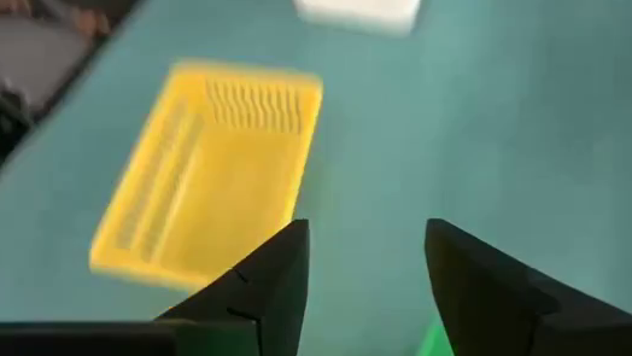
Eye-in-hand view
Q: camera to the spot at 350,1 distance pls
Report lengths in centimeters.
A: Around 34.0 cm.
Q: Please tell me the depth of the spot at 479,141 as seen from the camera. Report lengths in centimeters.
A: The camera is 30.2 cm from the spot at 479,141.
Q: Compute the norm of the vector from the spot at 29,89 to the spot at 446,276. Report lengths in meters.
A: Looks like 0.401 m.
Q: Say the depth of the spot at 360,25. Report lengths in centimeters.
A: The camera is 36.0 cm from the spot at 360,25.
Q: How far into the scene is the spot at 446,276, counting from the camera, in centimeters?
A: I'd estimate 9.1 cm.
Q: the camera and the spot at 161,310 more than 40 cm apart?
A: no
